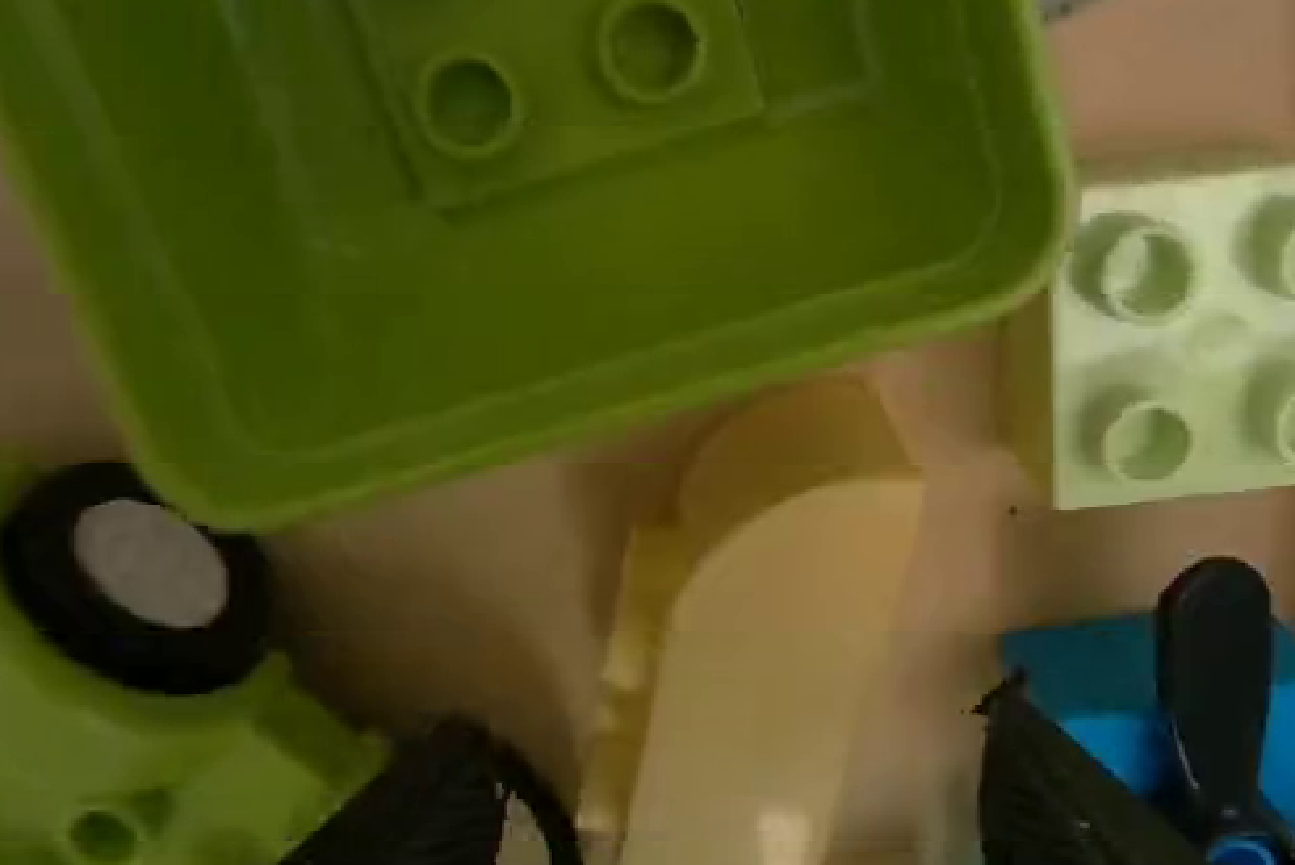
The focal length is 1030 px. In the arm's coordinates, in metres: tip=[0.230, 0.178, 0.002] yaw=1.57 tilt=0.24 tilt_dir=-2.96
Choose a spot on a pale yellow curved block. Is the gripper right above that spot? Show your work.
Pale yellow curved block: pixel (770, 698)
Where the gripper would land: (739, 761)
Gap right in the image: about 0.003 m
Gap up in the image: about 0.007 m
Image right, in the arm's axes = (cos(yaw), sin(yaw)) = (cos(1.57), sin(1.57)) = (0.001, 1.000)
Image up, in the arm's axes = (-sin(yaw), cos(yaw)) = (-1.000, 0.001)
Move = gap right * image right + gap up * image up = 0.003 * (0.001, 1.000) + 0.007 * (-1.000, 0.001) = (-0.007, 0.003) m
Target = tip + move = (0.230, 0.178) + (-0.007, 0.003) = (0.223, 0.181) m
Length of the move = sqrt((-0.007)^2 + 0.003^2) = 0.008 m
Lined up (within 0.02 m)? 0.008 < 0.02, so yes
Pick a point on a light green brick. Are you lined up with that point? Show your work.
Light green brick: pixel (1222, 327)
Where the gripper would land: (739, 761)
Gap right in the image: about 0.045 m
Gap up in the image: about 0.039 m
Image right, in the arm's axes = (cos(yaw), sin(yaw)) = (cos(1.57), sin(1.57)) = (0.001, 1.000)
Image up, in the arm's axes = (-sin(yaw), cos(yaw)) = (-1.000, 0.001)
Move = gap right * image right + gap up * image up = 0.045 * (0.001, 1.000) + 0.039 * (-1.000, 0.001) = (-0.039, 0.045) m
Target = tip + move = (0.230, 0.178) + (-0.039, 0.045) = (0.191, 0.223) m
Length of the move = sqrt((-0.039)^2 + 0.045^2) = 0.060 m
Lined up (within 0.02 m)? 0.060 >= 0.02, so no
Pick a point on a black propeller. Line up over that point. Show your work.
Black propeller: pixel (1222, 748)
Where the gripper would land: (739, 761)
Gap right in the image: about 0.048 m
Gap up in the image: about -0.004 m
Image right, in the arm's axes = (cos(yaw), sin(yaw)) = (cos(1.57), sin(1.57)) = (0.001, 1.000)
Image up, in the arm's axes = (-sin(yaw), cos(yaw)) = (-1.000, 0.001)
Move = gap right * image right + gap up * image up = 0.048 * (0.001, 1.000) + (-0.004) * (-1.000, 0.001) = (0.004, 0.048) m
Target = tip + move = (0.230, 0.178) + (0.004, 0.048) = (0.234, 0.226) m
Length of the move = sqrt(0.004^2 + 0.048^2) = 0.048 m
Already lined up (within 0.02 m)? 0.048 >= 0.02, so no
